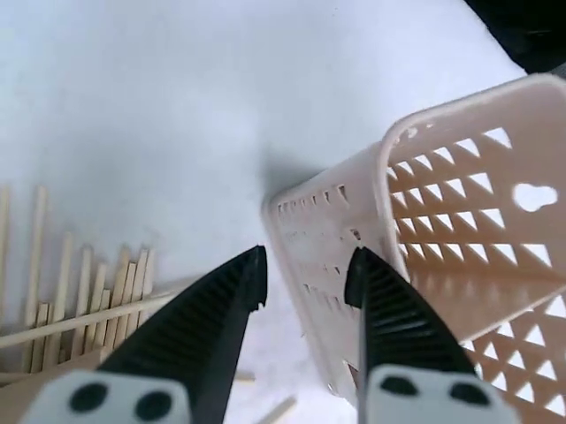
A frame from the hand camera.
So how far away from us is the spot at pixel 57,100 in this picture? Roughly 236 millimeters from the viewpoint.
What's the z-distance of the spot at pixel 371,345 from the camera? Somewhere near 90 millimeters.
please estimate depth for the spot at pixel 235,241 Roughly 256 millimeters from the viewpoint.
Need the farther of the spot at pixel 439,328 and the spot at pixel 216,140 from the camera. I'd go with the spot at pixel 216,140.
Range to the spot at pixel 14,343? It's roughly 223 millimeters from the lens.
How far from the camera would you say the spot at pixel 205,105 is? About 255 millimeters.
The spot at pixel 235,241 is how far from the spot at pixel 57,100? It comes to 135 millimeters.
